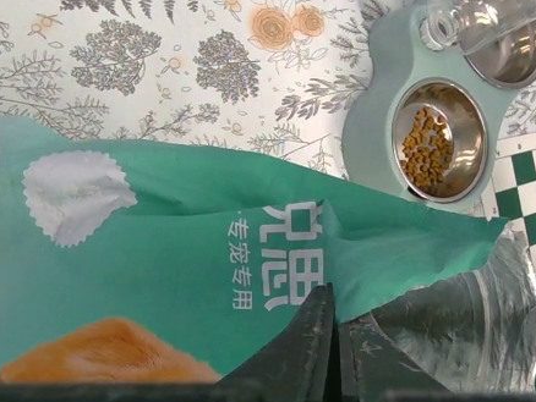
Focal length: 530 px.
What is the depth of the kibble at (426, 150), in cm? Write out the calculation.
Physical size ≈ 5.4 cm
Edge pixels: (404, 141), (451, 160)
Apparent size = √((451 - 404)² + (160 - 141)²) = 51 px
Depth = focal length × physical size / apparent size = 530 × 5.4 / 51 = 56.1 cm
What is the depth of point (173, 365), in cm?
16.0
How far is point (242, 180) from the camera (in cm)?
18.0
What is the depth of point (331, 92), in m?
0.509
